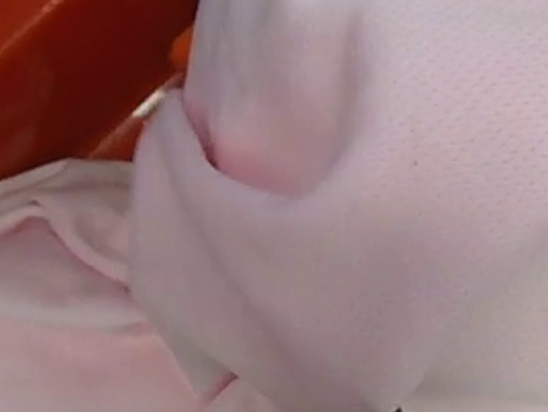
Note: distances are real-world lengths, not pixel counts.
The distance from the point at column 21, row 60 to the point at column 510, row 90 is 0.149 m.
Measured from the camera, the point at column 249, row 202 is 0.121 m away.
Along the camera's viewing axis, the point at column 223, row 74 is 0.136 m out.
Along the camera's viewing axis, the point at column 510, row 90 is 0.104 m out.
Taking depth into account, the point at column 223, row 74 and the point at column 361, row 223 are 0.040 m apart.
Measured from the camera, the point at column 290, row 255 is 0.118 m away.
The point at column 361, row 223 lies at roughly 0.111 m from the camera.
